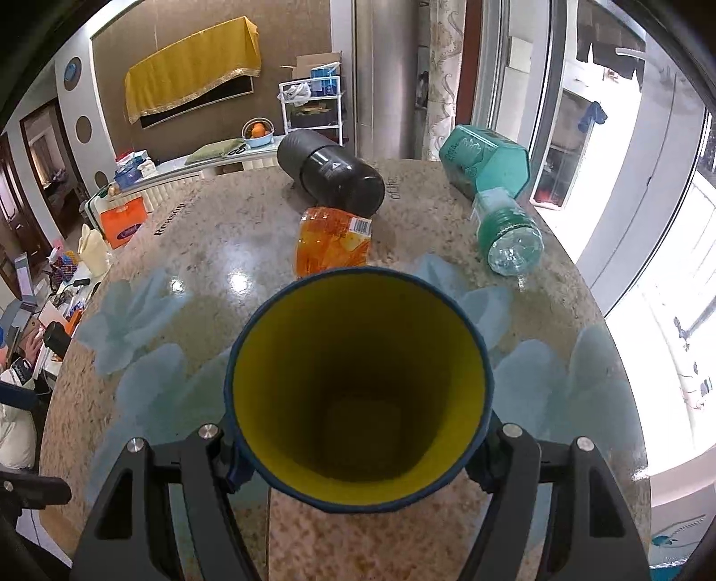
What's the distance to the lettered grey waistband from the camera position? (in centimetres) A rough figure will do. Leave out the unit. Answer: Not in view.
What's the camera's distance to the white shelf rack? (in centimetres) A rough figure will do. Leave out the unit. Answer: 120
